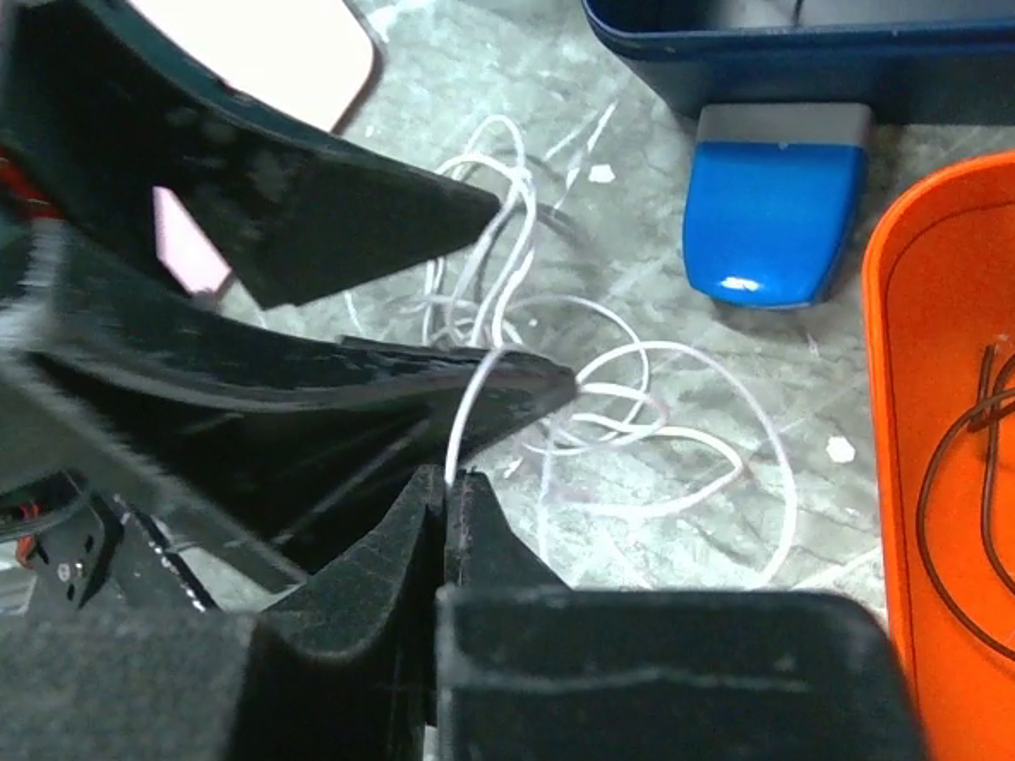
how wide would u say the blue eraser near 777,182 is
4.2 centimeters

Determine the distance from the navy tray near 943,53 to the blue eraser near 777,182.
5.0 centimeters

